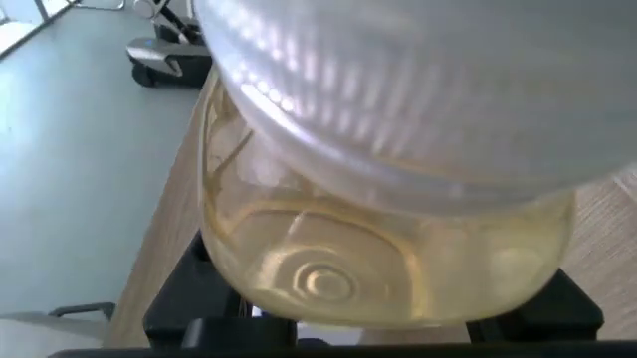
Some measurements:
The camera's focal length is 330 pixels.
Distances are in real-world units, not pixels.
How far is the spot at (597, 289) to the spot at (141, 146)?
1.663 meters
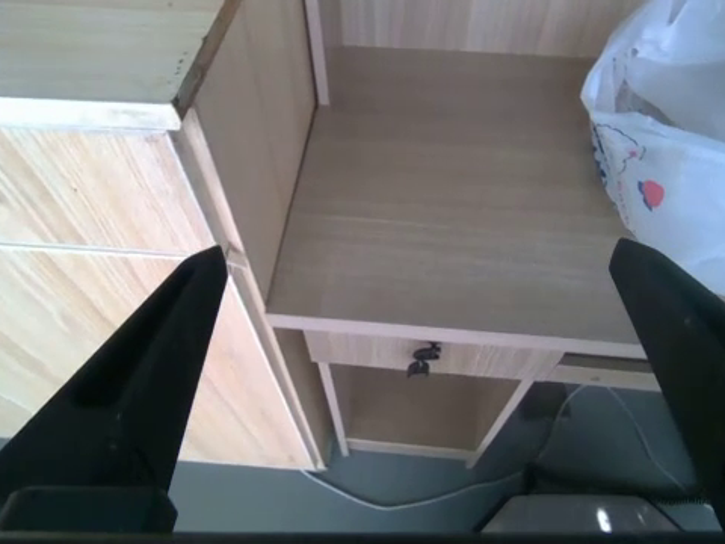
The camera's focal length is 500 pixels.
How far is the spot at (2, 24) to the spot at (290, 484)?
0.944 meters
